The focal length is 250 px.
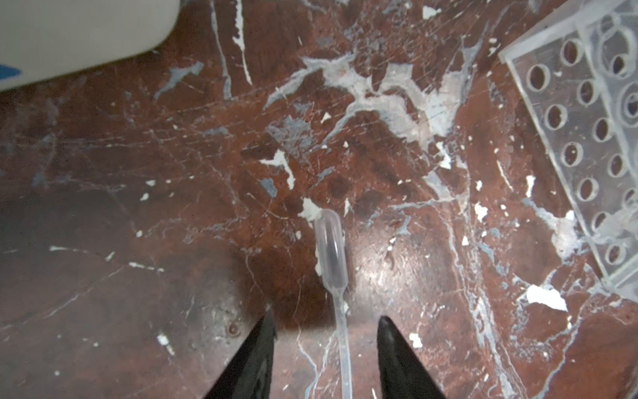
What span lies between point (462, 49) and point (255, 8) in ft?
0.294

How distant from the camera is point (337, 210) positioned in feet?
0.367

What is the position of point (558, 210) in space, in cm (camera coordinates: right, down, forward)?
(12.1, 0.5, 12.3)

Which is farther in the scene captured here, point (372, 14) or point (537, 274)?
point (537, 274)

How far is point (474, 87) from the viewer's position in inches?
4.31

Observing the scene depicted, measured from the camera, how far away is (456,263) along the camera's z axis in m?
0.122

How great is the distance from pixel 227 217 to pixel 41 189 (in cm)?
7.0

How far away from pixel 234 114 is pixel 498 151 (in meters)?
0.121

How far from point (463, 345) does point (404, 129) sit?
0.354 ft

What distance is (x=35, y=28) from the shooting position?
0.087 m

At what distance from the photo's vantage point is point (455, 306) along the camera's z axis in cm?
12.5

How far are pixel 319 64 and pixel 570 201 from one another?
0.457 ft

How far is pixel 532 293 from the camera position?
129 mm

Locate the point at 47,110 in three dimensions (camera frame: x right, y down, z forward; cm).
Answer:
(-10.2, -3.1, 9.5)

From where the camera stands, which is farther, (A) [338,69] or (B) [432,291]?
(B) [432,291]

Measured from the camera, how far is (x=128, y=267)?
0.107 metres

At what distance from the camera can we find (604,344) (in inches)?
5.46

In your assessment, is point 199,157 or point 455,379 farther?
point 455,379

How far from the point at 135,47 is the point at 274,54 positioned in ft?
0.165

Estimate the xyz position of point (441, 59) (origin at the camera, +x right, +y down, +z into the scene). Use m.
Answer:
(0.054, -0.058, 0.106)

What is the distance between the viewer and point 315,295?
0.383 feet
